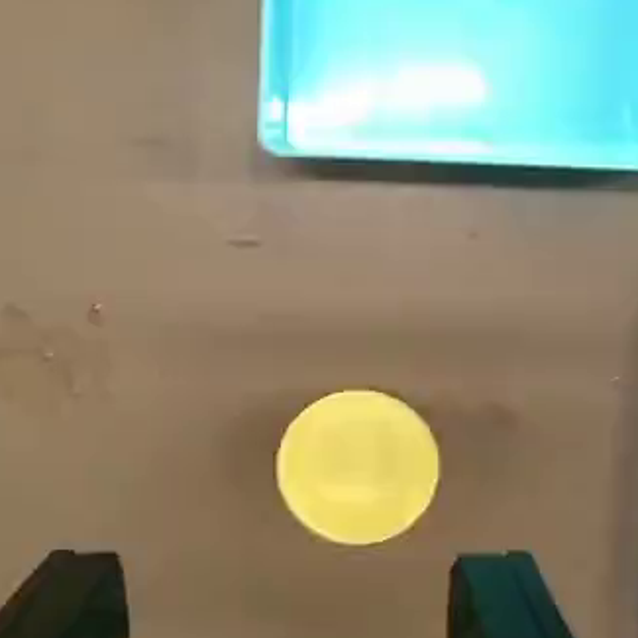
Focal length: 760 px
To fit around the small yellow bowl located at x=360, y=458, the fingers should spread 4.7 inches.
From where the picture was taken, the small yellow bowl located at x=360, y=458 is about 22.6 inches away.
